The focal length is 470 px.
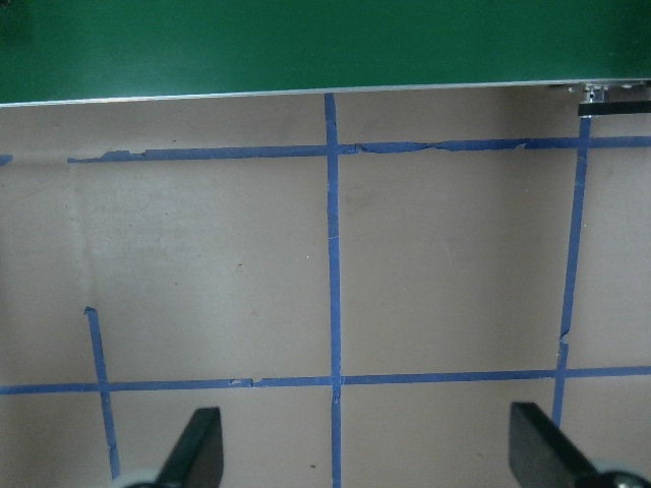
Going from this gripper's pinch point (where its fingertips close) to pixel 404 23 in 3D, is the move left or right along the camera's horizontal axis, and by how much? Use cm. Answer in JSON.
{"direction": "right", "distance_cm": 4.6}

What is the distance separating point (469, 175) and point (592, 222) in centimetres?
13.3

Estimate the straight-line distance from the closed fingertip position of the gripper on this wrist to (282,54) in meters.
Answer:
0.29

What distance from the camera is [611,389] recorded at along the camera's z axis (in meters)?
0.51

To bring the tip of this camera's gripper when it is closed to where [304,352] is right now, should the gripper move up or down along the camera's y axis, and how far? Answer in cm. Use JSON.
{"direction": "down", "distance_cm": 5.5}

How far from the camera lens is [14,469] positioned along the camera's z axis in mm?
521

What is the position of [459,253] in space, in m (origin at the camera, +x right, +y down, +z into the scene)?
(0.131, 0.010, 0.471)

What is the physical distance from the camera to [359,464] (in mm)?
524

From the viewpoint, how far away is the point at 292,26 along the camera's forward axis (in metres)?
0.36

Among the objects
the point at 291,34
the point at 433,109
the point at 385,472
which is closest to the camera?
the point at 291,34

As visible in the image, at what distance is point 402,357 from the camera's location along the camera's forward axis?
495mm

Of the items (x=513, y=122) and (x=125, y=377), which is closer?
(x=513, y=122)

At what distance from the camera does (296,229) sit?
463 millimetres

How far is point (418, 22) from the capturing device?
0.36 metres

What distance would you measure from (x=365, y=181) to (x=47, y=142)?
30.1 cm

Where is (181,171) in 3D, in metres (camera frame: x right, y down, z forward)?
(-0.139, -0.069, 0.449)

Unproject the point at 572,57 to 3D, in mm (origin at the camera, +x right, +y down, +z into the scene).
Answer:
(187, -143, 361)

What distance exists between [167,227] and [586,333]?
1.445ft

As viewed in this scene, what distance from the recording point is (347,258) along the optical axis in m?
0.47

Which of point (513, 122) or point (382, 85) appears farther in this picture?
point (513, 122)

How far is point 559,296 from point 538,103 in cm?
19.4

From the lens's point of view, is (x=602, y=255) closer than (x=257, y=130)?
No

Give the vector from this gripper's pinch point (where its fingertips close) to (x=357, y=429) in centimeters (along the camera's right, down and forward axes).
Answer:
(2.1, 14.4, 35.4)

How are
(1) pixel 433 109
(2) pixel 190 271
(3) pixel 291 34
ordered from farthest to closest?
(2) pixel 190 271, (1) pixel 433 109, (3) pixel 291 34

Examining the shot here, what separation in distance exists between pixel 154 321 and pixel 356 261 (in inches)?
8.48

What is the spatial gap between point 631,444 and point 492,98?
1.354 feet

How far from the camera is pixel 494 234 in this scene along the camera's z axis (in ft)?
1.53
